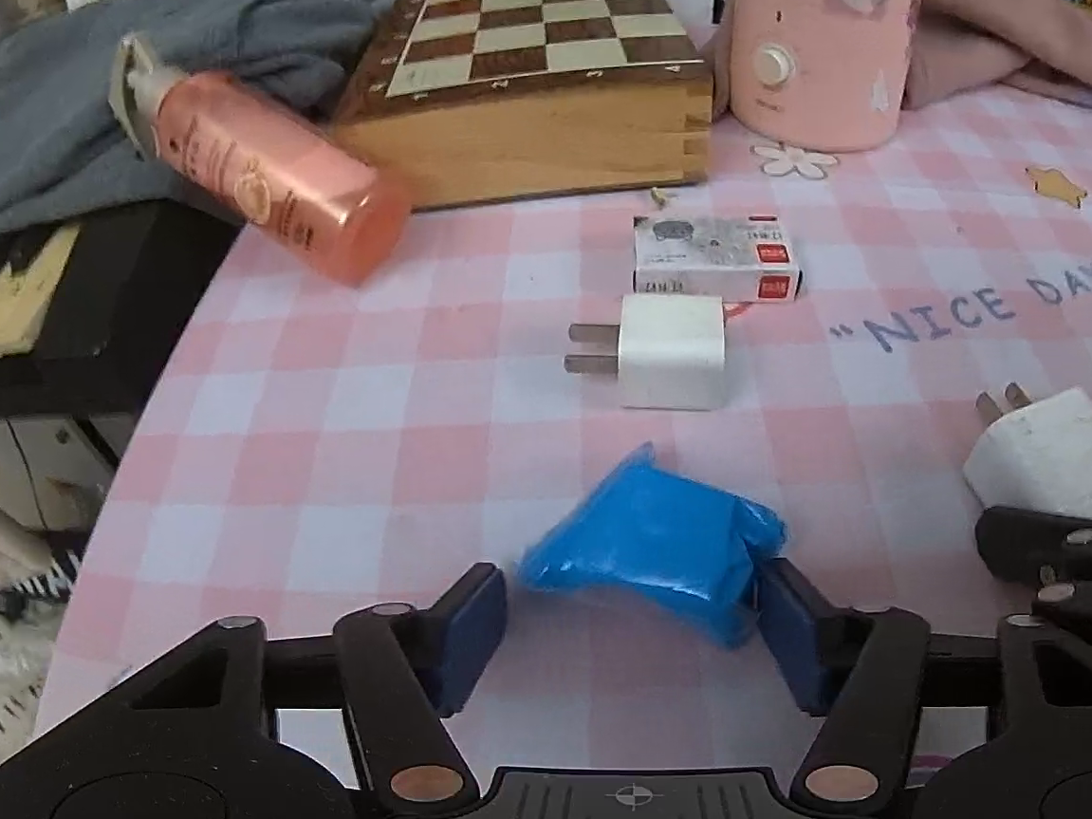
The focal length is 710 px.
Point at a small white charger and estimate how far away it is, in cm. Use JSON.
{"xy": [663, 347], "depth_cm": 18.7}
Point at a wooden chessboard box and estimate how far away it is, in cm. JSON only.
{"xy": [531, 69], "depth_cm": 25.3}
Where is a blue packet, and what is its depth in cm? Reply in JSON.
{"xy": [679, 540], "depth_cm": 14.3}
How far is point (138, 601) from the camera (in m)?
0.158
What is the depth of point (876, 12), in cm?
25.1
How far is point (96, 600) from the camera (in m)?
0.156
